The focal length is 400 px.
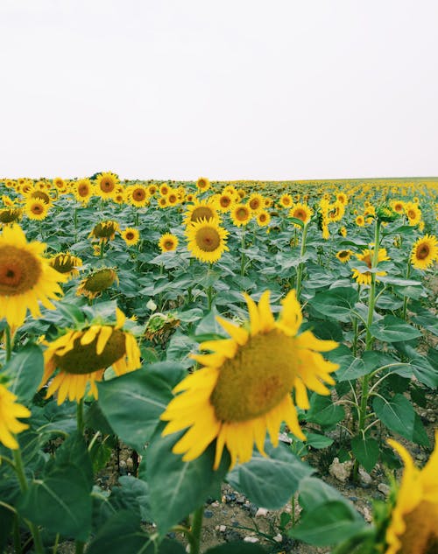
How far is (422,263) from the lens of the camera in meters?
4.20

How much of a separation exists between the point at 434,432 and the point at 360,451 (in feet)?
3.71

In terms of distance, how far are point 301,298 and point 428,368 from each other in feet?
5.55

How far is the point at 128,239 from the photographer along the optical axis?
576 centimetres

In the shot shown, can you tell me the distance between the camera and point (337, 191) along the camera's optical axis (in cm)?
1852

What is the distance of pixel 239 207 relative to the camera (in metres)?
5.66

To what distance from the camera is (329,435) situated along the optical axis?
3.04 meters

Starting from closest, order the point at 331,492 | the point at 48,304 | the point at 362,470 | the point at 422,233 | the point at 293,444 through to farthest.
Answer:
the point at 331,492
the point at 48,304
the point at 293,444
the point at 362,470
the point at 422,233

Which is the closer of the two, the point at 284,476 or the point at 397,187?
the point at 284,476

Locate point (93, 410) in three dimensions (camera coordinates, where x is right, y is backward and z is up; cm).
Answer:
(-35, -114, -38)

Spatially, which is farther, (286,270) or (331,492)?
(286,270)

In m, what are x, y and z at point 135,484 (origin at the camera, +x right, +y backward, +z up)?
(-0.28, -1.34, -0.69)

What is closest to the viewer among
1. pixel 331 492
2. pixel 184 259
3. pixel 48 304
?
pixel 331 492

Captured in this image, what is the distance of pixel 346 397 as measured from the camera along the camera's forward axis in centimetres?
354

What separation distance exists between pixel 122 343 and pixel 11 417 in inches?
13.7

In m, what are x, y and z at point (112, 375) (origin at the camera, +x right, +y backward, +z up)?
(-0.33, -1.25, -0.31)

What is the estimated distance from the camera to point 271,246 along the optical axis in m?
7.30

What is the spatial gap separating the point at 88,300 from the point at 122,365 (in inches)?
53.3

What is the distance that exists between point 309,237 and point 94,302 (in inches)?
102

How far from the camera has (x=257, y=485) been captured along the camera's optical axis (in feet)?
3.05

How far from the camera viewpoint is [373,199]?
17812 mm

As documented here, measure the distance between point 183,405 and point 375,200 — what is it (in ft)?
59.2

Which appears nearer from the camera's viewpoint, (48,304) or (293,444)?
(48,304)
